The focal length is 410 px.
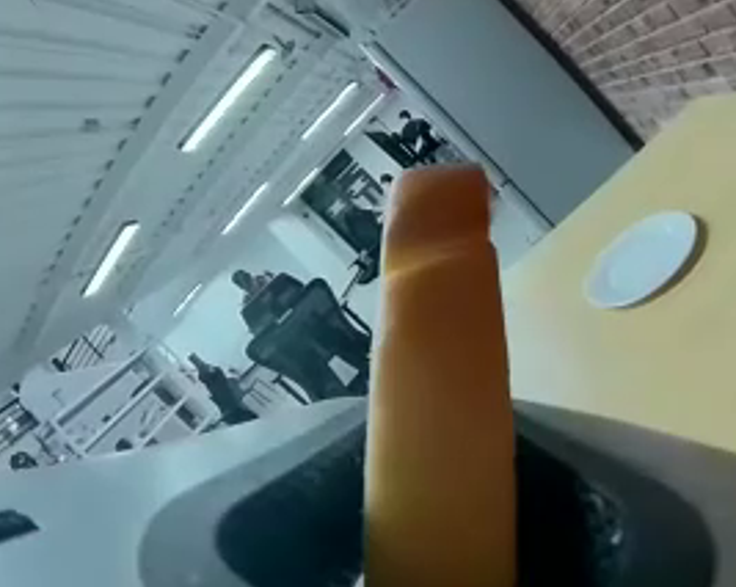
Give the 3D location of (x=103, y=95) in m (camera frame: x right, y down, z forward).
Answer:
(-2.048, -1.390, 2.701)

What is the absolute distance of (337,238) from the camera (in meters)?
4.68

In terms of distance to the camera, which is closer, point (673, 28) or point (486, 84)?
point (673, 28)

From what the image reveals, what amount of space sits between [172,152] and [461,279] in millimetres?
4408

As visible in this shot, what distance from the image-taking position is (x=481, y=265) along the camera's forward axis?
9.6cm

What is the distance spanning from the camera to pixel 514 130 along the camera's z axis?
158.5 centimetres

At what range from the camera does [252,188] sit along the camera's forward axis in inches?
181.79

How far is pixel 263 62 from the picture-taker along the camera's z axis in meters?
3.26

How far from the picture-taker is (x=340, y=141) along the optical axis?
4.44 metres

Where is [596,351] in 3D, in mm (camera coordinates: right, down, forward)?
(237, 68, 404)

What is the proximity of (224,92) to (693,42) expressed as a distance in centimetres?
361.8

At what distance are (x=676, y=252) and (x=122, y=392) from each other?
19.544ft

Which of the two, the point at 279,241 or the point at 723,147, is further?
the point at 279,241

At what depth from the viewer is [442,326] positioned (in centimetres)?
9.4

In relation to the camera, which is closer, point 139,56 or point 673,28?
point 673,28

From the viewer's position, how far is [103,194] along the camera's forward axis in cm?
367.1

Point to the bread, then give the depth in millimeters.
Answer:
[431,423], 87 millimeters

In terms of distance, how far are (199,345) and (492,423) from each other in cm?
535.2
